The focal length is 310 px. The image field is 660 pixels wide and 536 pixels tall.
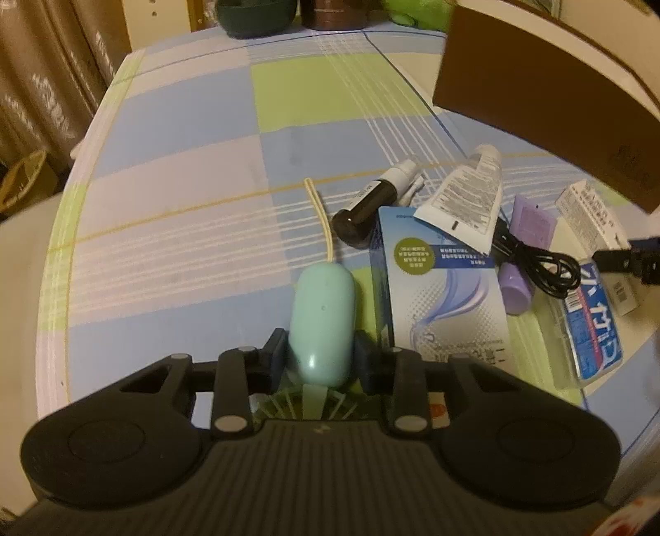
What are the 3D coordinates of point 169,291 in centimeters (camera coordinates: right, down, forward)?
(-9.8, 1.9, 18.1)

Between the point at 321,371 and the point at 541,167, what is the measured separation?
28.5 centimetres

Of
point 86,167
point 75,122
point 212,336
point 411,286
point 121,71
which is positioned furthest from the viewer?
point 75,122

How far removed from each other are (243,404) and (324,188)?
17.7cm

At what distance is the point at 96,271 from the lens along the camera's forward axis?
186 millimetres

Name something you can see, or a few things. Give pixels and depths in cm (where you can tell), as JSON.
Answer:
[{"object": "white tube", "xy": [466, 198], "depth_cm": 17.1}, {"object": "mint-green handheld fan", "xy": [323, 322], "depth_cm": 13.8}, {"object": "dark spray bottle", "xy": [363, 210], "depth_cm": 18.5}, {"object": "clear plastic case", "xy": [590, 325]}, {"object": "blue-white carton", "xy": [446, 297], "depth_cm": 14.0}, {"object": "black cable", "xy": [536, 264]}]

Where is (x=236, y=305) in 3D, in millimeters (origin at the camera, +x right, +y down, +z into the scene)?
(-50, 26, 178)

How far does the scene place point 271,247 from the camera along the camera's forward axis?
0.20 metres

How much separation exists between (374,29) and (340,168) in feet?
1.08

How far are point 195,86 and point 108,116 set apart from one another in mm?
118

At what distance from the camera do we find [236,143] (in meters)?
0.24

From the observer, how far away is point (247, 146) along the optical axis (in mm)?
242

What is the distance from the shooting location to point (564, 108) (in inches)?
7.83

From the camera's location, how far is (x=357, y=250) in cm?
19.7

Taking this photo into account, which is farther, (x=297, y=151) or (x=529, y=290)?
(x=297, y=151)

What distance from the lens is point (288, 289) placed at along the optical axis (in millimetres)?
184

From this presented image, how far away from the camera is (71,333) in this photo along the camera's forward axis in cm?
16.3

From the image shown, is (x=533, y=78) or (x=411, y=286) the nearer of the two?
(x=411, y=286)
